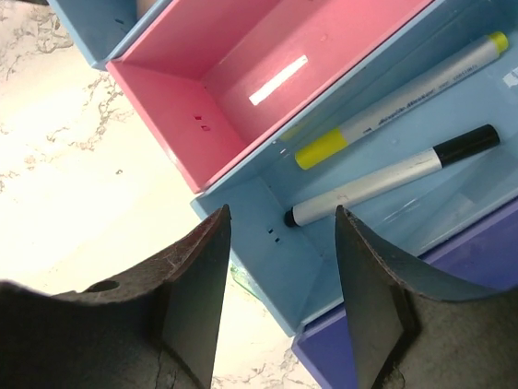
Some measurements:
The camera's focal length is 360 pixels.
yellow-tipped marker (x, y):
(408, 99)
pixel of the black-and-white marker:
(390, 178)
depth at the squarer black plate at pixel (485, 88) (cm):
not in this picture
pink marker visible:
0
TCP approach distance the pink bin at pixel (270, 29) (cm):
12
